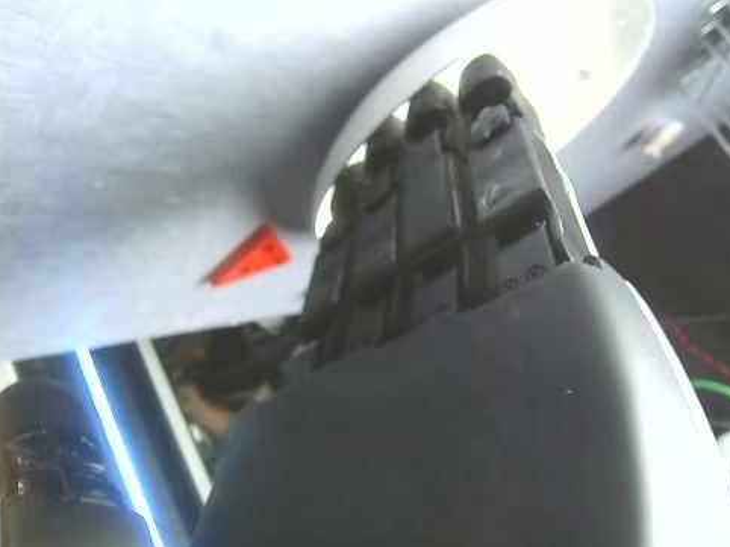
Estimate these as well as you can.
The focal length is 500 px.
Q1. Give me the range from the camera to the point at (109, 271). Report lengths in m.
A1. 0.224

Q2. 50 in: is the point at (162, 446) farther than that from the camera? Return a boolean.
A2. False

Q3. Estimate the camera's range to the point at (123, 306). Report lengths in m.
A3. 0.262

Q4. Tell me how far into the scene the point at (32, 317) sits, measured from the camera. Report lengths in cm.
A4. 22.1

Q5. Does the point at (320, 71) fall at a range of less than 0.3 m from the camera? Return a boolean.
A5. True

